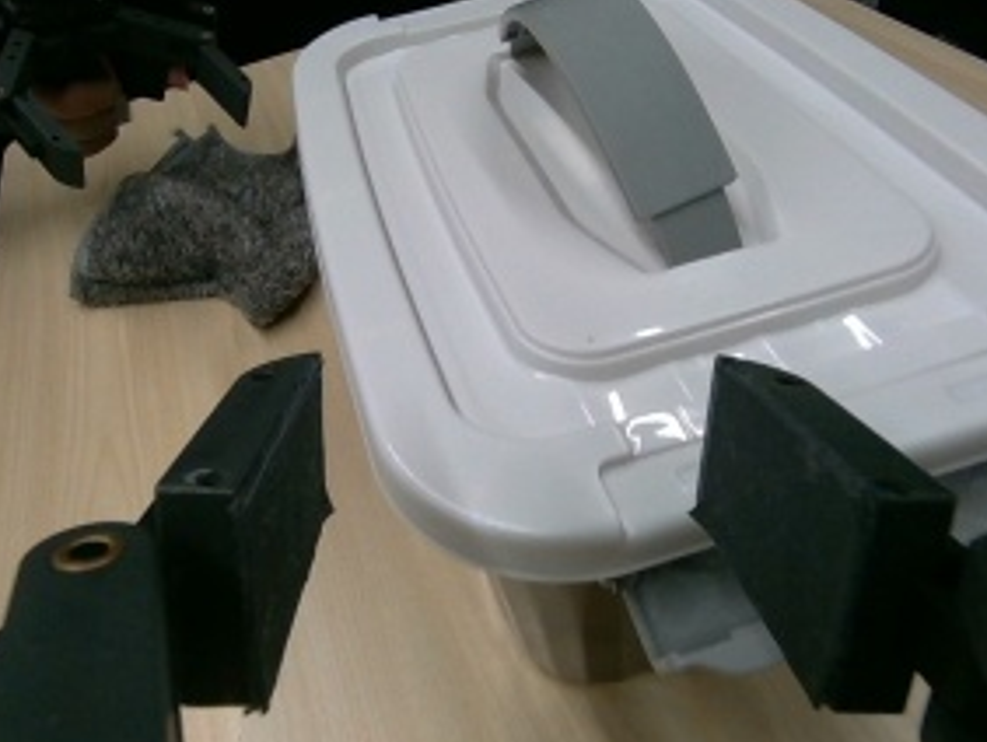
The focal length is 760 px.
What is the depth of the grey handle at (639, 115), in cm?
17.6
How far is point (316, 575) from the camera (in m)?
0.281
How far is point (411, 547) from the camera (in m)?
0.283
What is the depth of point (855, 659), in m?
0.072
